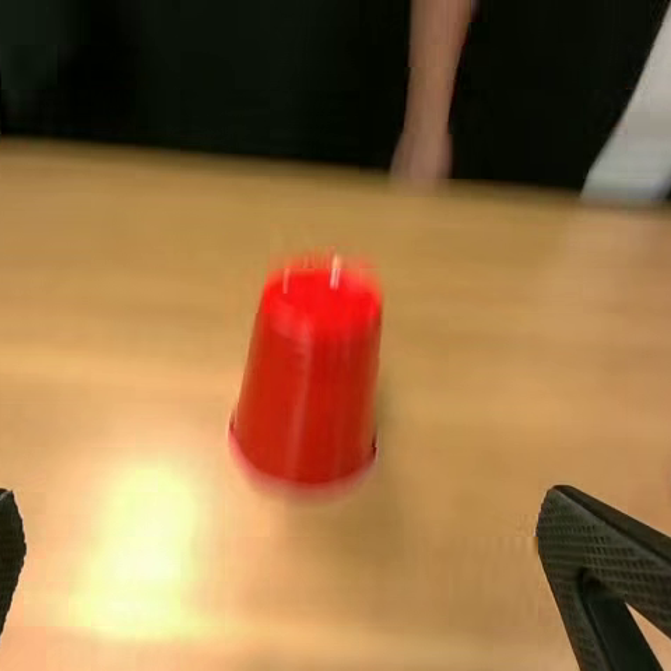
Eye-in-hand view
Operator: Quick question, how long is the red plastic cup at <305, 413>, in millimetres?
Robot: 124 mm
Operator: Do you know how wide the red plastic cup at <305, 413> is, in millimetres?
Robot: 69 mm
